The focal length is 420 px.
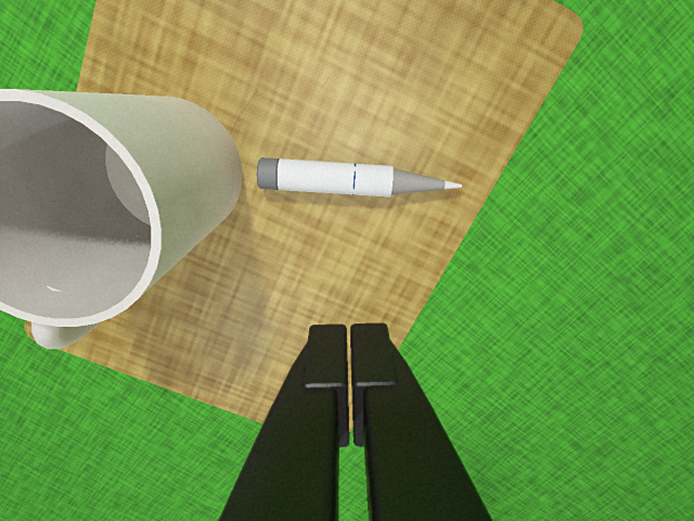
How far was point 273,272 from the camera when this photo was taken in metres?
0.250

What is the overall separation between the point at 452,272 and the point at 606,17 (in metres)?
0.148

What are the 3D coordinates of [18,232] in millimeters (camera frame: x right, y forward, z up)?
(-127, 162, 11)

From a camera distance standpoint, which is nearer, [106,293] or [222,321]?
[106,293]

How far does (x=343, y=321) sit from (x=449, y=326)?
0.218ft

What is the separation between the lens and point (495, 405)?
0.284 metres

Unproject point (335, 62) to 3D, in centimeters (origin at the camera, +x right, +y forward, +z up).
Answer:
(-0.6, 21.0, 9.9)

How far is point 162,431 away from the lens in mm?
293

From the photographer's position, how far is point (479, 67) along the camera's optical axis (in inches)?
8.30

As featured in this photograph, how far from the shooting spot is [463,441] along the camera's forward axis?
294 mm

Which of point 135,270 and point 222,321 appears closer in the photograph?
point 135,270

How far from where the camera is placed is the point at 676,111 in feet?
0.717

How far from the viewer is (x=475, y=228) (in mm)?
241

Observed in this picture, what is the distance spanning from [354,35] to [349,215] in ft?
0.297

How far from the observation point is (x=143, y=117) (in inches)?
5.80

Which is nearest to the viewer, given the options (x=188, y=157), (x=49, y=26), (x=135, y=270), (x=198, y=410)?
(x=188, y=157)

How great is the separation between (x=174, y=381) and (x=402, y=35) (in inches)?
9.73
